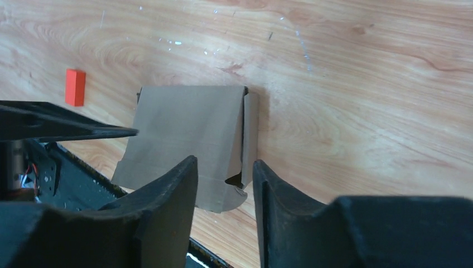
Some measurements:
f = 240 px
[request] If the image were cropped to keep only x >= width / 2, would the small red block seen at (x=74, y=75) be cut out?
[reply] yes
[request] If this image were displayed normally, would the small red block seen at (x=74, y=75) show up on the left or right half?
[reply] left
